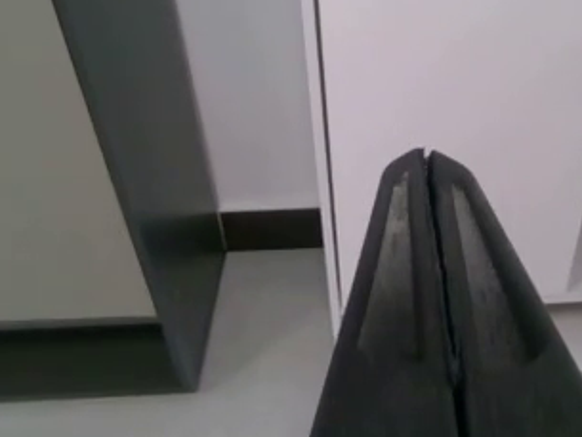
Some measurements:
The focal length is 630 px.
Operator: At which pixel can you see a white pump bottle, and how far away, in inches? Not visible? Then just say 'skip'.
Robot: skip
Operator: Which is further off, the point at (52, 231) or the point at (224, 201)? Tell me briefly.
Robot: The point at (224, 201), I'd say.
